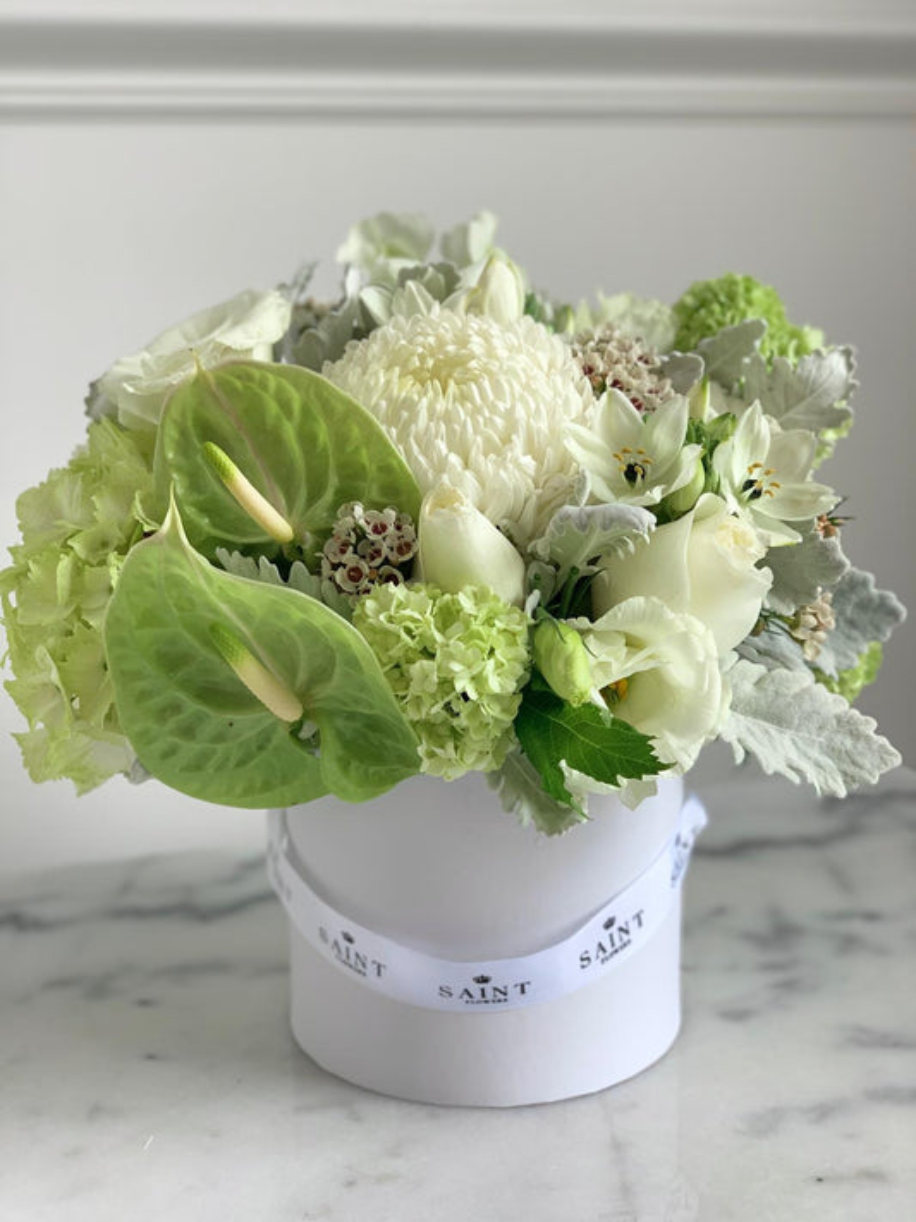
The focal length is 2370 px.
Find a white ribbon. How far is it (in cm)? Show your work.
Pixel: (487, 975)
Edges: (311, 944), (662, 920)
Span in the image = sqrt((662 - 311)**2 + (944 - 920)**2) = 352 px
Real span ~ 14.9 cm
Depth = focal length * real span / span in the image = 2370 * 14.9 / 352 = 100.3 cm
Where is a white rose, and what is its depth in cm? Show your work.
Pixel: (191, 351)
Edges: (110, 401), (286, 299)
Span in the image = sqrt((286 - 110)**2 + (401 - 299)**2) = 203 px
Real span ~ 8.4 cm
Depth = focal length * real span / span in the image = 2370 * 8.4 / 203 = 98.1 cm
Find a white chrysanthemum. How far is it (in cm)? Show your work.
Pixel: (476, 409)
Edges: (370, 337), (576, 478)
Span in the image = sqrt((576 - 370)**2 + (478 - 337)**2) = 250 px
Real span ~ 9.8 cm
Depth = focal length * real span / span in the image = 2370 * 9.8 / 250 = 92.9 cm
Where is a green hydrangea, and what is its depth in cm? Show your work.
Pixel: (451, 671)
Edges: (411, 586), (497, 767)
Span in the image = sqrt((497 - 411)**2 + (767 - 586)**2) = 200 px
Real span ~ 7.4 cm
Depth = focal length * real span / span in the image = 2370 * 7.4 / 200 = 87.7 cm
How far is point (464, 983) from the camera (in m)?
0.992
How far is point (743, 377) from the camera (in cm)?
105.1
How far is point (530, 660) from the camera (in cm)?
89.2
